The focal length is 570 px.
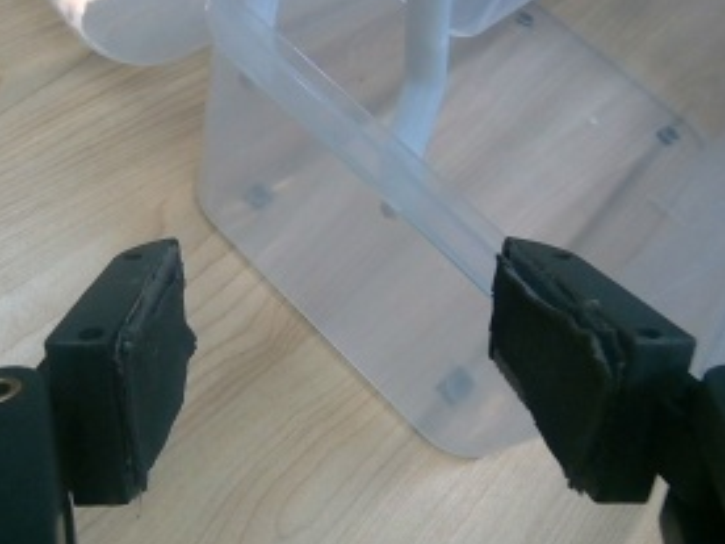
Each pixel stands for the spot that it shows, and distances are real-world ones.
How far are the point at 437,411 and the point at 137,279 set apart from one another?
0.503 feet

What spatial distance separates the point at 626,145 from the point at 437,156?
0.448 ft

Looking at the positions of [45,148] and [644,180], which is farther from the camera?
[644,180]

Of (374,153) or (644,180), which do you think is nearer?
(374,153)

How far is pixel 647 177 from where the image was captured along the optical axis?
35.9 cm

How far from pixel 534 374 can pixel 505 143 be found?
257 mm

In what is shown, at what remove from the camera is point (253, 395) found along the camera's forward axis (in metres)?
0.210

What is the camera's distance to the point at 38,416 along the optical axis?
6.3cm

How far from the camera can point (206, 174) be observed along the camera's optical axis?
22.3 cm

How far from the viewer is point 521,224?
0.994ft

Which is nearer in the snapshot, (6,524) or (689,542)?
(6,524)

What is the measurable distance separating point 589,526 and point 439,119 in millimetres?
211

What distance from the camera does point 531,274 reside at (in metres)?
0.099

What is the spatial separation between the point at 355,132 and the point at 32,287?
0.450 feet

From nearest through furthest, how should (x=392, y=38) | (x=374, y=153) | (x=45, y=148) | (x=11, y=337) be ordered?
1. (x=374, y=153)
2. (x=11, y=337)
3. (x=45, y=148)
4. (x=392, y=38)

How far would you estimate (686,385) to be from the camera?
7.8 centimetres

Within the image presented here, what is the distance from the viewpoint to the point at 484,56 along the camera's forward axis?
36.7 cm

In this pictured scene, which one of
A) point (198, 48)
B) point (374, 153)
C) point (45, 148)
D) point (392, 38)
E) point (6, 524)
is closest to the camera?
point (6, 524)

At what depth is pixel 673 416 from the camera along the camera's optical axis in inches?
3.03

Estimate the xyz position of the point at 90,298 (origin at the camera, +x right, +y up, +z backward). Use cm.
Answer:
(-4.1, -0.4, -8.2)

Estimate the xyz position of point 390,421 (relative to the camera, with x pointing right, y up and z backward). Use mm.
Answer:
(10, -59, -224)

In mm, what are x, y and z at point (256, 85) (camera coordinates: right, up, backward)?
(-31, 54, -164)
